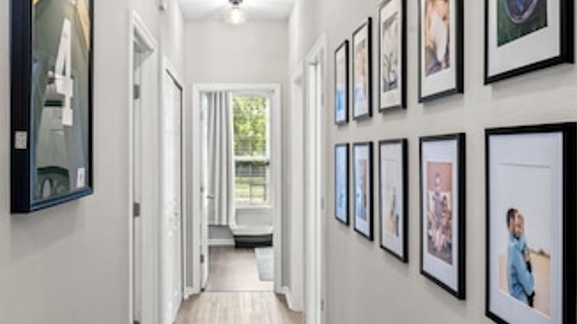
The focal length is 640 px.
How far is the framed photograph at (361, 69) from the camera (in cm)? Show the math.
Opposite edges: (361, 24), (361, 119)
Real size ≈ 36.5 cm
Size in the image = 119 - 24 = 95 px
Distance = focal length · real size / size in the image = 640 · 36.5 / 95 = 245.9 cm
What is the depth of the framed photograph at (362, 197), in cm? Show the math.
Opposite edges: (362, 142), (362, 236)
Real size ≈ 36.0 cm
Size in the image = 236 - 142 = 94 px
Distance = focal length · real size / size in the image = 640 · 36.0 / 94 = 245.1 cm
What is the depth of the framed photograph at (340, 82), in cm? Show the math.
Opposite edges: (341, 41), (341, 124)
Real size ≈ 38.8 cm
Size in the image = 124 - 41 = 83 px
Distance = focal length · real size / size in the image = 640 · 38.8 / 83 = 299.2 cm
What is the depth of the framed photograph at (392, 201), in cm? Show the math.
Opposite edges: (392, 139), (393, 256)
Real size ≈ 36.2 cm
Size in the image = √((393 - 392)² + (256 - 139)²) = 117 px
Distance = focal length · real size / size in the image = 640 · 36.2 / 117 = 198.0 cm
